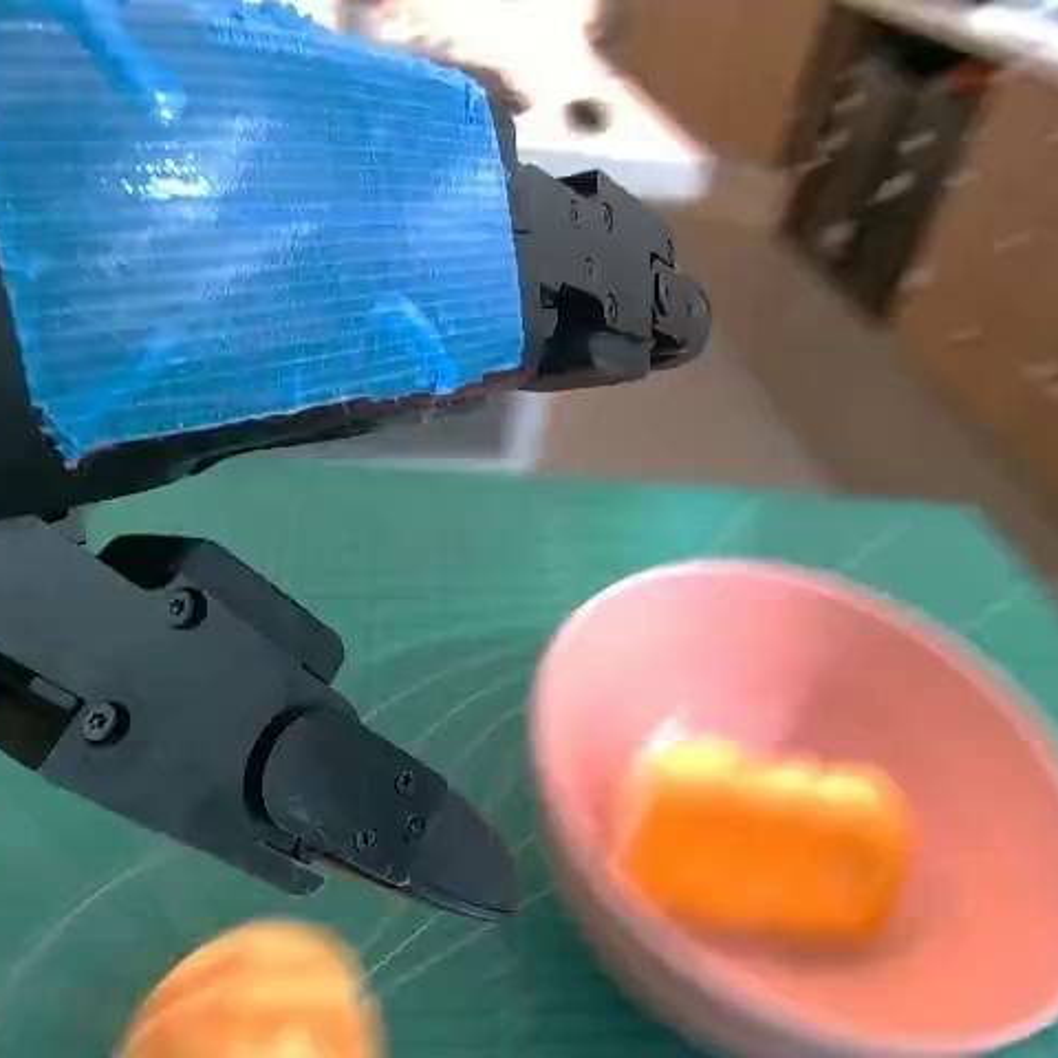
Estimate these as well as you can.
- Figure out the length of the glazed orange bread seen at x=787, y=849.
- Roughly 101mm
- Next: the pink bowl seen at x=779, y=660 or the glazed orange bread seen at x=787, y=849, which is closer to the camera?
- The glazed orange bread
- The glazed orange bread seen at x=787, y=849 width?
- Roughly 63mm
